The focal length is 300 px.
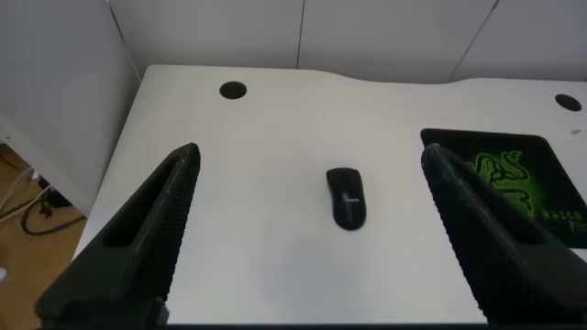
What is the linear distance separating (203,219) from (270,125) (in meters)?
0.23

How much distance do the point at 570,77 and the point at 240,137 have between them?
904mm

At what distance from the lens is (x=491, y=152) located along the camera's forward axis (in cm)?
59.2

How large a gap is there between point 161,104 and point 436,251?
0.58 meters

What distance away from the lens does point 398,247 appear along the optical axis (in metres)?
0.46

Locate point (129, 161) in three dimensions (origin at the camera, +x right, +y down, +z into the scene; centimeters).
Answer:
(-28.0, -0.4, 52.2)

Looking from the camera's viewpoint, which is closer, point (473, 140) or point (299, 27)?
point (473, 140)

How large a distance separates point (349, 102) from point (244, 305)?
45.9 centimetres

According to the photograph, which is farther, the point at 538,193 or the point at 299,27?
the point at 299,27

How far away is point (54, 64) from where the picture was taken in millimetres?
405

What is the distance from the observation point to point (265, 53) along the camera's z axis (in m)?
0.71

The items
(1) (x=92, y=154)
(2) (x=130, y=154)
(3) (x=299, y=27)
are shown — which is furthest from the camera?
(3) (x=299, y=27)

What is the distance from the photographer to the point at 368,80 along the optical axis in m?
0.77

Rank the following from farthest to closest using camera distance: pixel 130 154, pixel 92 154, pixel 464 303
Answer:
1. pixel 130 154
2. pixel 92 154
3. pixel 464 303

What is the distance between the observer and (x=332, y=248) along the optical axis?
454 mm

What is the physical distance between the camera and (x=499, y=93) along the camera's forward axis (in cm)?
70.3

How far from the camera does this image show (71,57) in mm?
446

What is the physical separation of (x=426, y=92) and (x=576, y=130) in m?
0.33

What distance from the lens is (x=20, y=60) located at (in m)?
0.35

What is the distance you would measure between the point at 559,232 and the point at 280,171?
489 millimetres

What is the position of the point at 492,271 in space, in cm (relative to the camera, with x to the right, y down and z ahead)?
(5.6, 2.9, 8.0)

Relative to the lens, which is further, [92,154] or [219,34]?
[219,34]

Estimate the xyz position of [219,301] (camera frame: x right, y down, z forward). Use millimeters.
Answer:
(-92, 186, 399)
